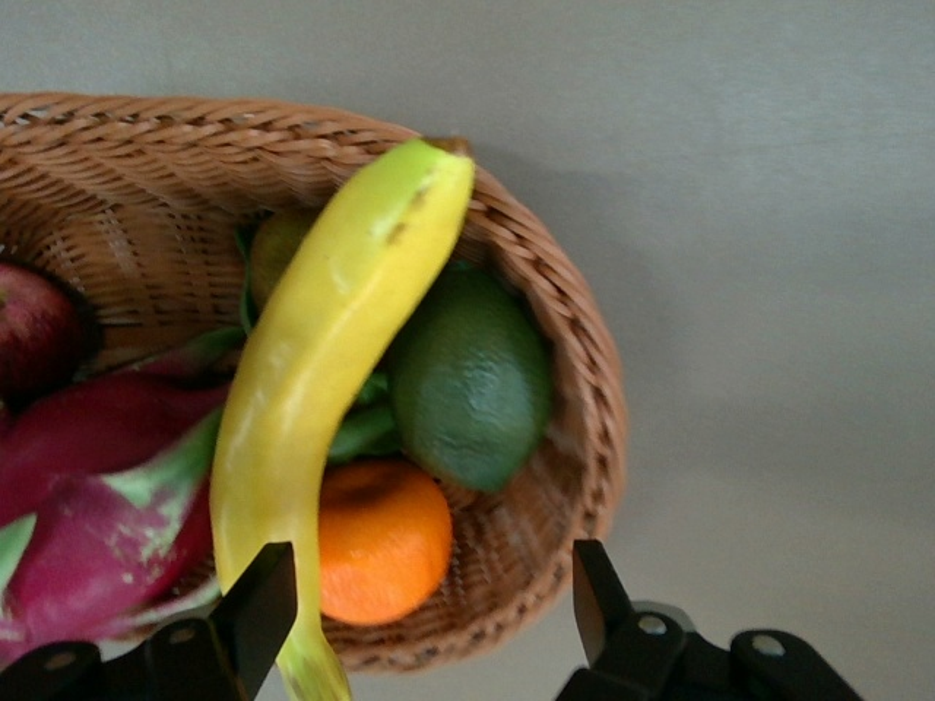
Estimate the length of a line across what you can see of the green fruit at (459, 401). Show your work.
Actual span ≈ 7.0 cm
Edges: (417, 461), (524, 310)
Span in pixels = √((524 - 417)² + (461 - 310)²) = 185 px
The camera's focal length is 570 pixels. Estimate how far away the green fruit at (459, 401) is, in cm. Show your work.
Depth = focal length × actual span / span in pixels = 570 × 7.0 / 185 = 21.6 cm
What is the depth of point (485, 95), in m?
0.239
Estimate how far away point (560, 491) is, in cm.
23.2
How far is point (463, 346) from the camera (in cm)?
19.7
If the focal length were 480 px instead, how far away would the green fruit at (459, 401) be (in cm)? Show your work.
Depth = focal length × actual span / span in pixels = 480 × 7.0 / 185 = 18.2 cm
